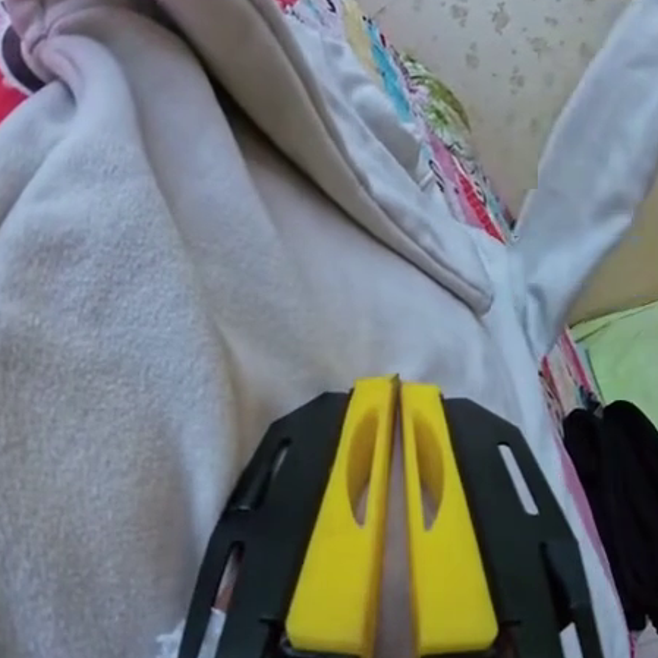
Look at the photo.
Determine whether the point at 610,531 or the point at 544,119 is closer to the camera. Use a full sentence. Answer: Comparing the point at 610,531 with the point at 544,119, the nearer to the camera is the point at 610,531.
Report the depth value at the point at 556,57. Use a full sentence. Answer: The camera sees the point at 556,57 at a depth of 114.1 centimetres.
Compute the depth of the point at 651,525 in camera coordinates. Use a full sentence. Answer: By my estimate, the point at 651,525 is 39.8 centimetres from the camera.
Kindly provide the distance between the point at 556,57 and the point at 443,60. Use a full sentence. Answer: The real-world distance between the point at 556,57 and the point at 443,60 is approximately 40.7 centimetres.
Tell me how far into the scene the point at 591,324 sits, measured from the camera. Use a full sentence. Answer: Looking through the camera, the point at 591,324 is about 198.0 centimetres away.
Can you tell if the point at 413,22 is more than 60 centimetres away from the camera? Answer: Yep
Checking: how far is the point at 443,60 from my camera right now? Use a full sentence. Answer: The depth of the point at 443,60 is 118.7 centimetres.
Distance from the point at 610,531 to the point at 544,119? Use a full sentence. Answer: The vector from the point at 544,119 to the point at 610,531 has a length of 143.4 centimetres.
